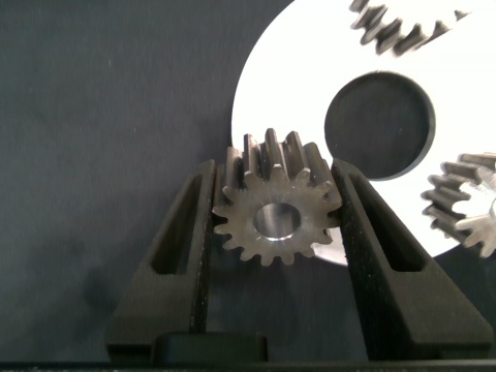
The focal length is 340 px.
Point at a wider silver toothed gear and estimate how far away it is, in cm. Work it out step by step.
Pixel: (403, 24)
Endpoints: (352, 27), (452, 27)
Size in pixels = 452 − 352 = 100 px
Physical size ≈ 3.8 cm
Distance from the camera = focal length × physical size ÷ size in pixels = 340 × 3.8 ÷ 100 = 12.9 cm
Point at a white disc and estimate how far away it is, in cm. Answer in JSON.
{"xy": [471, 68], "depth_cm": 14.6}
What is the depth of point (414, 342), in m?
0.062
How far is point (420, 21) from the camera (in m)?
0.122
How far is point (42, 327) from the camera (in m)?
0.201
